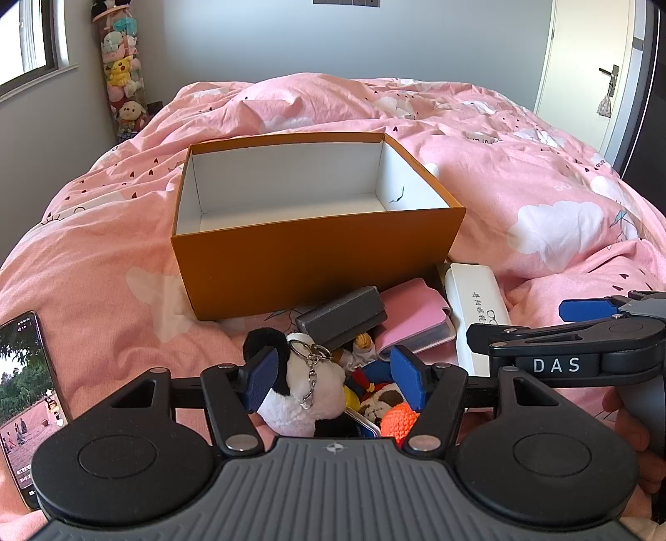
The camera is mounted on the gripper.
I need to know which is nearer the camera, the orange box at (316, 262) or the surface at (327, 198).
The orange box at (316, 262) is the nearer one.
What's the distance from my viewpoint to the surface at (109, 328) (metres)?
I'd estimate 0.204 metres.
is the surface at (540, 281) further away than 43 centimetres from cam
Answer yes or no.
no
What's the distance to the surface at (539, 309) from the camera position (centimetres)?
30.3 centimetres, roughly.
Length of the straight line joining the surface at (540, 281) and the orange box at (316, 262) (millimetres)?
Roughly 277 millimetres.
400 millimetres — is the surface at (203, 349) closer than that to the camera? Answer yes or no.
yes
